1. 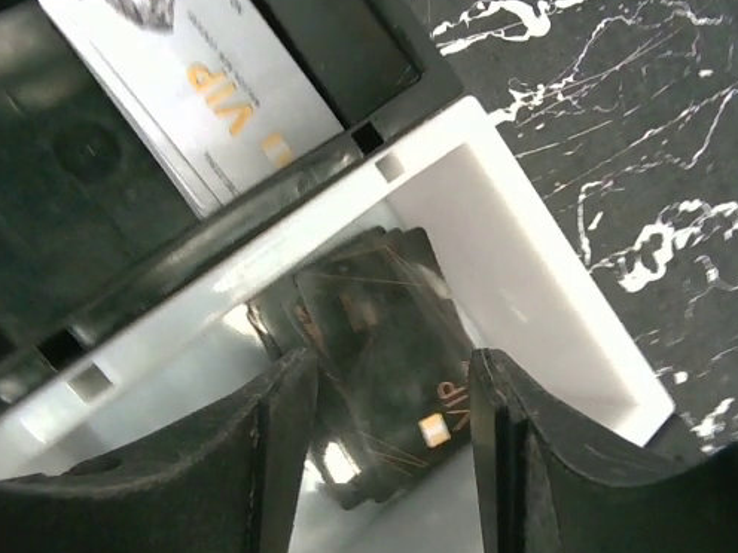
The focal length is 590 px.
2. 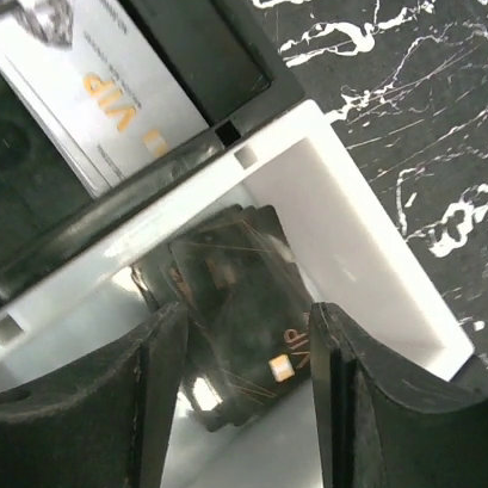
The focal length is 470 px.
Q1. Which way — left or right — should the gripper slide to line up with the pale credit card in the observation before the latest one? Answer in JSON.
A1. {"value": "left"}

